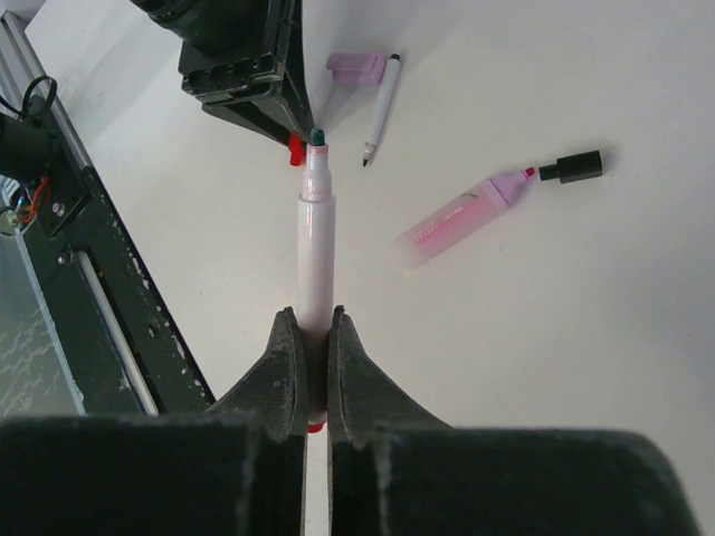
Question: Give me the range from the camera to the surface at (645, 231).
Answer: 277 mm

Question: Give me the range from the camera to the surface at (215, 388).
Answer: 372 mm

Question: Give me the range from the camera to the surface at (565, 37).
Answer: 318 mm

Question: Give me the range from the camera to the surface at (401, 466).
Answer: 33 mm

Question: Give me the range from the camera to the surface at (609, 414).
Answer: 265 mm

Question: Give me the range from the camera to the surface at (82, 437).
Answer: 32 mm

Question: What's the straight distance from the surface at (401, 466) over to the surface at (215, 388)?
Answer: 367 mm

